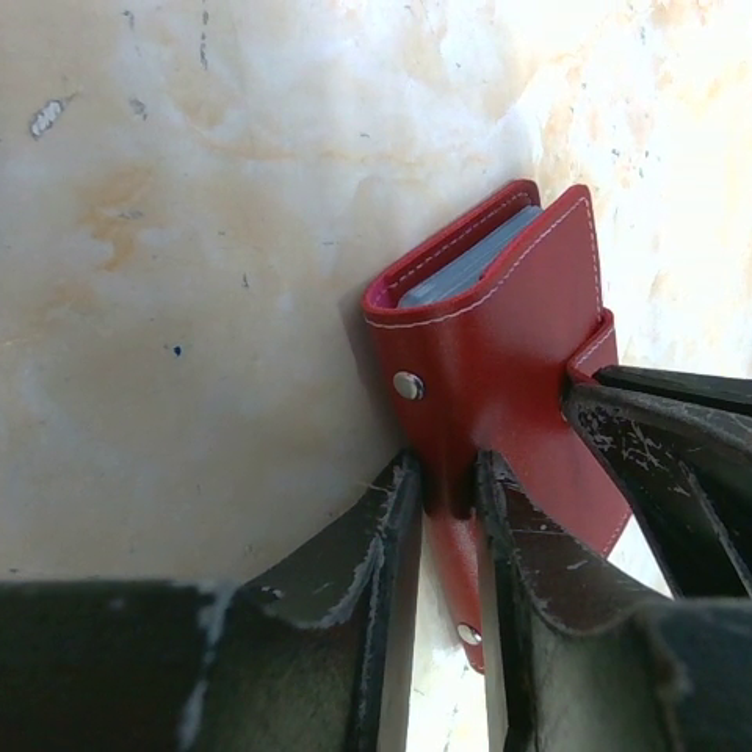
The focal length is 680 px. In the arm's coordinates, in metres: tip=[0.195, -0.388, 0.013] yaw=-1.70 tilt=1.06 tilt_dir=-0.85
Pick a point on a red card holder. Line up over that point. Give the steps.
Red card holder: pixel (484, 351)
Going straight down, the gripper lands at: (443, 464)
Offset right in the picture ≈ -0.002 m
Offset up in the picture ≈ 0.027 m
Picture right, in the arm's axes = (cos(yaw), sin(yaw)) = (cos(-1.70), sin(-1.70)) = (-0.129, -0.992)
Picture up, in the arm's axes = (-sin(yaw), cos(yaw)) = (0.992, -0.129)
Move = offset right · picture right + offset up · picture up = -0.002 · (-0.129, -0.992) + 0.027 · (0.992, -0.129) = (0.027, -0.001) m
New position = tip + move = (0.195, -0.388) + (0.027, -0.001) = (0.222, -0.389) m
Distance to move = √(0.027² + (-0.001)²) = 0.027 m
Lined up already (within 0.02 m)? 0.027 ≥ 0.02, so no
